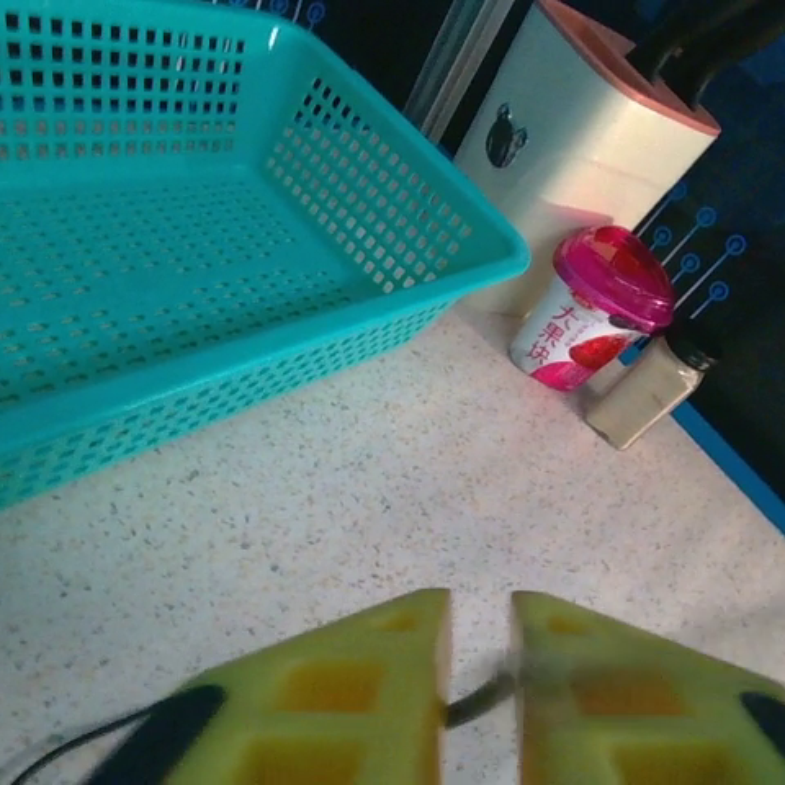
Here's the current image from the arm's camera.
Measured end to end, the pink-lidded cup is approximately 13 centimetres.
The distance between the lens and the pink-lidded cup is 43 centimetres.
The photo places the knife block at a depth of 42 centimetres.
